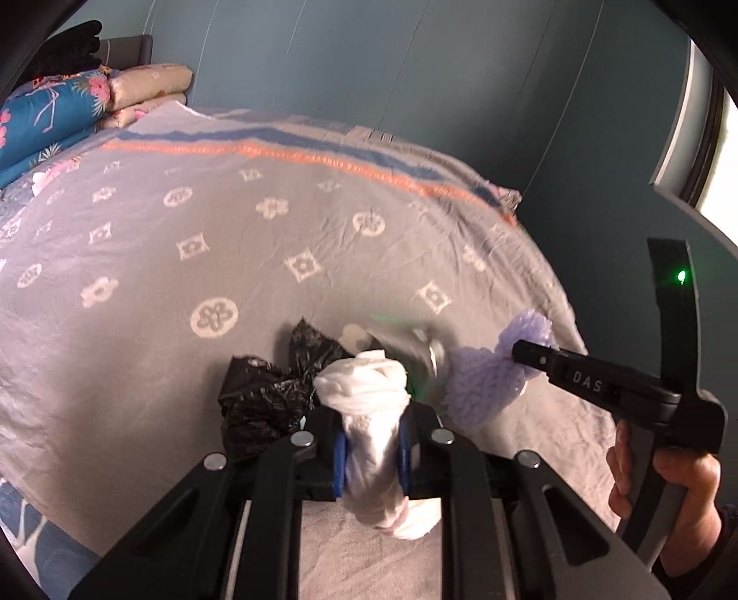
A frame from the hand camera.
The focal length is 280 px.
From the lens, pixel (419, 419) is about 0.090 metres away.
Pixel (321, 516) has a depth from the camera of 0.137 metres.
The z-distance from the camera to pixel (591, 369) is 0.112 metres.
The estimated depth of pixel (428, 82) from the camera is 1.033 metres.
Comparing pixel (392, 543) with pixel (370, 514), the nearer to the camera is pixel (370, 514).
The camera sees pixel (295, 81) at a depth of 1.086 metres.
